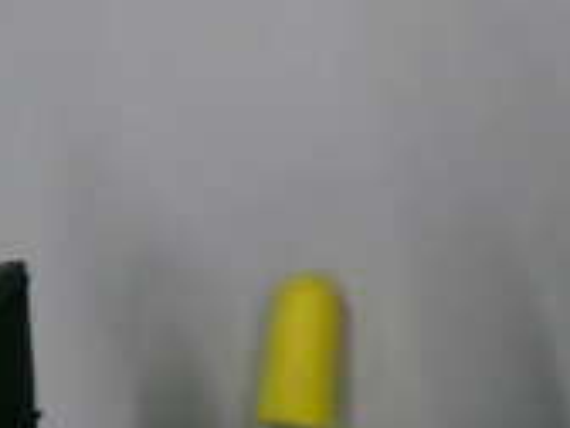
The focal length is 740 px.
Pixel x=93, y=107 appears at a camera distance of 0.138 m.
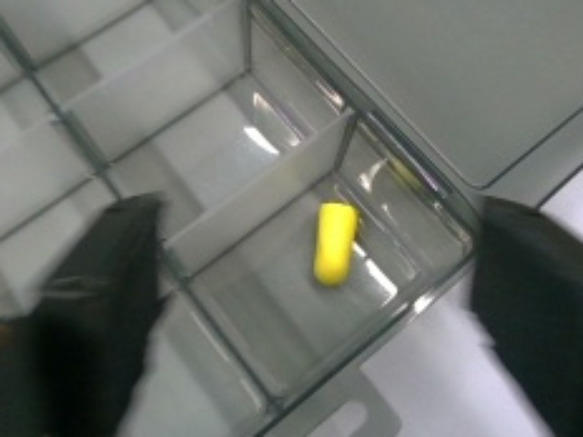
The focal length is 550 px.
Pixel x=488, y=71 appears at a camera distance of 0.189 m.
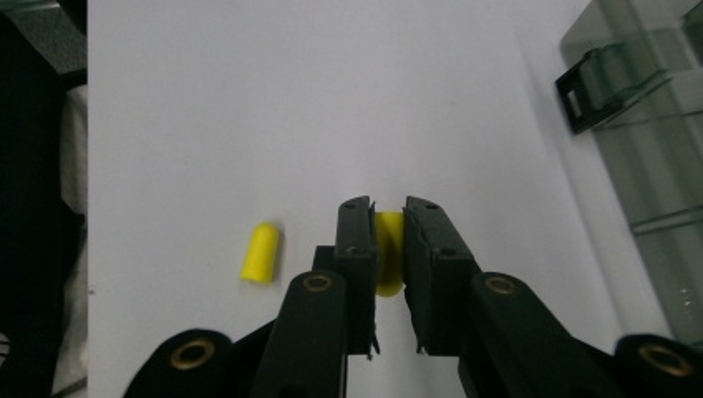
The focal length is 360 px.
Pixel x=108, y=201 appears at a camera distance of 0.162 m.
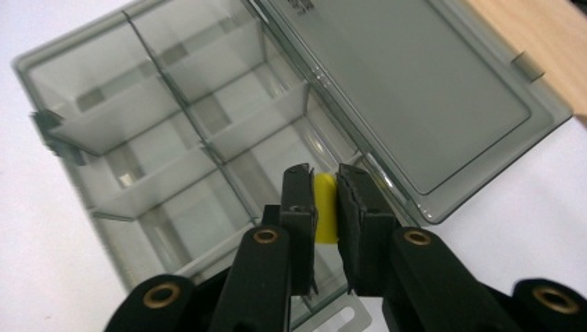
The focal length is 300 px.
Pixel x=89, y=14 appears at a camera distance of 0.218 m.
